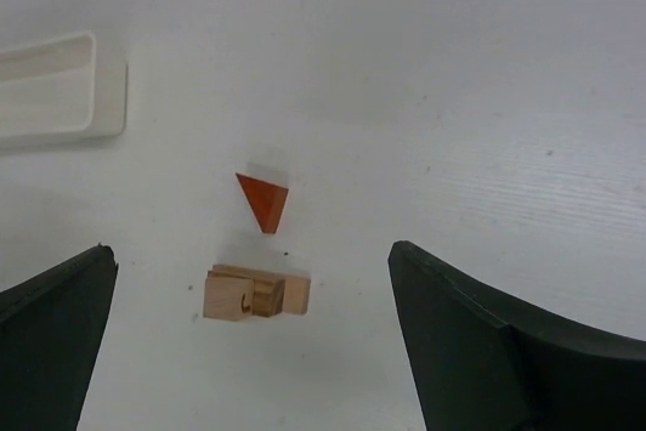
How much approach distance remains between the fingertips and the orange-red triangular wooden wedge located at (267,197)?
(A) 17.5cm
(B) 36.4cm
A
